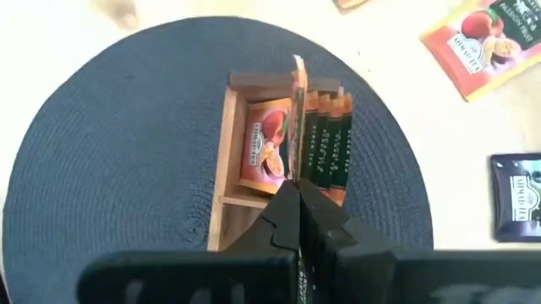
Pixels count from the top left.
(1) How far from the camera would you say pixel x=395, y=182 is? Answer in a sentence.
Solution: The camera sees pixel x=395, y=182 at a depth of 21.5 centimetres.
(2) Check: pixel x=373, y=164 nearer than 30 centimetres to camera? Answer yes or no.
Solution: yes
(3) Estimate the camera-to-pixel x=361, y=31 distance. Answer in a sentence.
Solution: Seen from the camera, pixel x=361, y=31 lies at a depth of 22.5 centimetres.
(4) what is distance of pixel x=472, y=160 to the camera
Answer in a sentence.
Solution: Pixel x=472, y=160 has a depth from the camera of 20.8 centimetres.
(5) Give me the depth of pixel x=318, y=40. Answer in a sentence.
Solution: Along the camera's viewing axis, pixel x=318, y=40 is 23.0 centimetres out.
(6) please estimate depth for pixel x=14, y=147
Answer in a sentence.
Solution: The distance between the lens and pixel x=14, y=147 is 27.3 centimetres.
